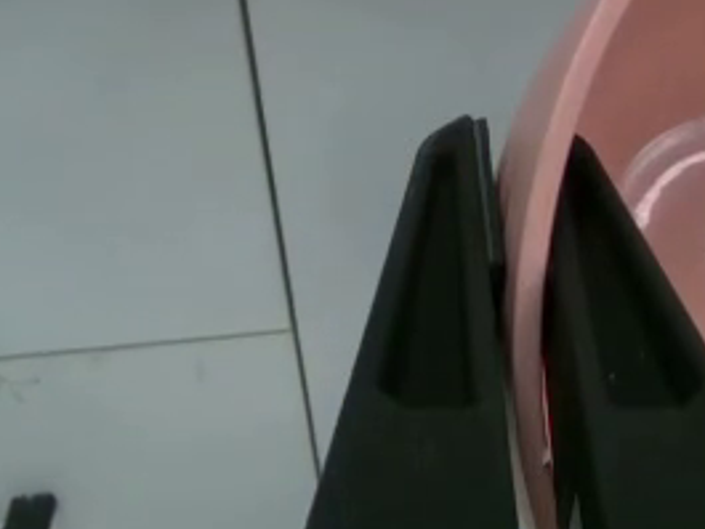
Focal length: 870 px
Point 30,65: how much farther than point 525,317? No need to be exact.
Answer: 21 cm
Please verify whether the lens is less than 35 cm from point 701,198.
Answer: yes
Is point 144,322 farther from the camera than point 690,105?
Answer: yes
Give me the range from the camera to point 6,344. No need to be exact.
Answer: 39 cm
